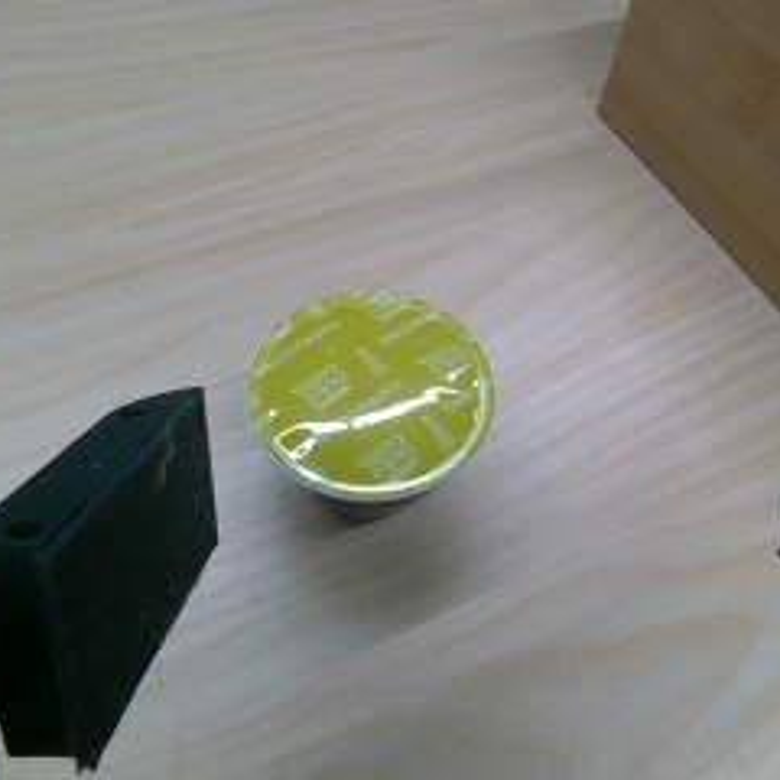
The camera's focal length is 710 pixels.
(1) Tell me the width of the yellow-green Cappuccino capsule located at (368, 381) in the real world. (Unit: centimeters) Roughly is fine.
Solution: 5 cm
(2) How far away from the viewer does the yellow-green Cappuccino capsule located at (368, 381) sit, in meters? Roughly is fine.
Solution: 0.15 m
